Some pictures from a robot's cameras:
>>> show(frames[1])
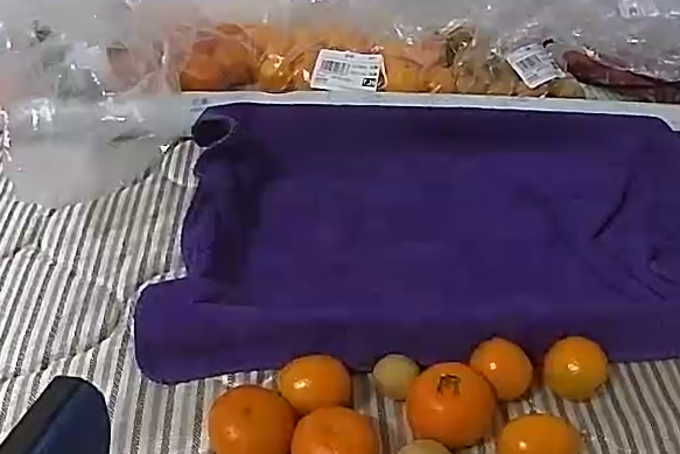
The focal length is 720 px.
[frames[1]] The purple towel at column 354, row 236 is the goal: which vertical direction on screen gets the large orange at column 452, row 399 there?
up

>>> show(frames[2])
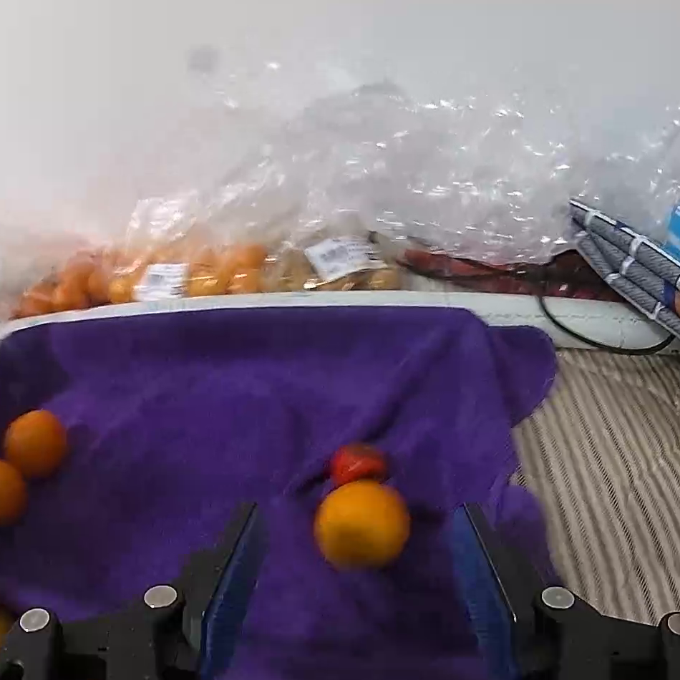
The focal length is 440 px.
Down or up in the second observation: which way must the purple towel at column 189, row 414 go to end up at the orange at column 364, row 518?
down

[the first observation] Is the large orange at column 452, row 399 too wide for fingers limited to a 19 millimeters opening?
yes

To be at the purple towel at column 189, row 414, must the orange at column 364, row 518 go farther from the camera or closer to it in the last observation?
farther

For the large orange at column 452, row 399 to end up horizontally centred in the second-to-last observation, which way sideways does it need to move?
left

